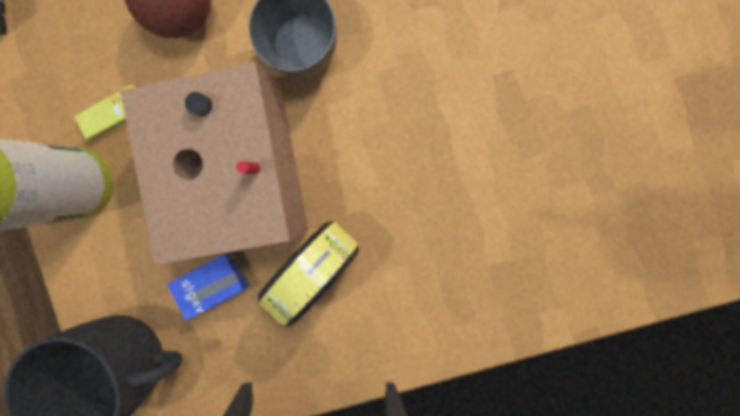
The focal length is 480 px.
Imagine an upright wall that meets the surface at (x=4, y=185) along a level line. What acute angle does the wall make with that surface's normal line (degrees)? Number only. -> 90
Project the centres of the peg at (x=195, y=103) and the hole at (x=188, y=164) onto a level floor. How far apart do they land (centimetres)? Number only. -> 4.3
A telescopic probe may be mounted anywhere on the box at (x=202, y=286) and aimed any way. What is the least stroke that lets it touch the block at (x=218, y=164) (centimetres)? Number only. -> 0.5
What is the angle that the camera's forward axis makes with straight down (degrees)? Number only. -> 4
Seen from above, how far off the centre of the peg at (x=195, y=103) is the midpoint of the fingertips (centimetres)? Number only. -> 16.0
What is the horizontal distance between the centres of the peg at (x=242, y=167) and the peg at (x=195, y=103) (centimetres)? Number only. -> 5.9
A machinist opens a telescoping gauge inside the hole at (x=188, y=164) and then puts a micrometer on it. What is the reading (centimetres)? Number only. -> 2.3
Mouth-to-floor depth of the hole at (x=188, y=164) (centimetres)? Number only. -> 4.1
